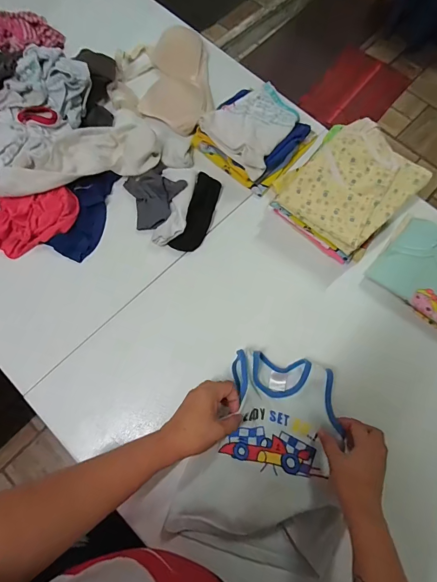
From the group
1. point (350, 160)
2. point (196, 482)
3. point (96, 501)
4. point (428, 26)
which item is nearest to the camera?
point (96, 501)

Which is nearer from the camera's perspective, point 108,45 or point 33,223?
point 33,223

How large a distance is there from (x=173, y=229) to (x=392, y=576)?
1.762ft

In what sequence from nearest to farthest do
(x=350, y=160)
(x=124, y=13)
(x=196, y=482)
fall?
(x=196, y=482) → (x=350, y=160) → (x=124, y=13)

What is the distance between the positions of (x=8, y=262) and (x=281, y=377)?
501 millimetres

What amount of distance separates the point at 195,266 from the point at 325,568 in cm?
48.6

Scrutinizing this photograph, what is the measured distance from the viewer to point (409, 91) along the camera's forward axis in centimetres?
173.3

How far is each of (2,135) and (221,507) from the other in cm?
70.8

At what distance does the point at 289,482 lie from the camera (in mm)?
464

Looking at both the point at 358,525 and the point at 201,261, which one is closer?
the point at 358,525

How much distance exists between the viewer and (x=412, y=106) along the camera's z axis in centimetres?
171.7

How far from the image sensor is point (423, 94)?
1.740m

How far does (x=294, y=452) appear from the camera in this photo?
19.77 inches

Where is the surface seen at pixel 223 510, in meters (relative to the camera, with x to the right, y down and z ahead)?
(0.007, 0.296, 0.456)

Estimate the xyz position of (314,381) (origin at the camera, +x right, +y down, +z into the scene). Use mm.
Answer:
(147, 139, 519)

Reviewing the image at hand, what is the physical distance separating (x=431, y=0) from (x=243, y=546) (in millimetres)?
2369

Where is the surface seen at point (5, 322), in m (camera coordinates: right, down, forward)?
(-0.353, 0.052, 0.572)

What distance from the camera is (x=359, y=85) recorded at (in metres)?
1.708

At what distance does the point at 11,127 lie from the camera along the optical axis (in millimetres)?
624

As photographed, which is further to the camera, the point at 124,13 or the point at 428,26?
the point at 428,26

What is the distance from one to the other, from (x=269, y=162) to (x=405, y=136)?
139.7 centimetres

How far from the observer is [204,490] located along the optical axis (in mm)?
470

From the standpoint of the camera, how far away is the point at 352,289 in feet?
1.976
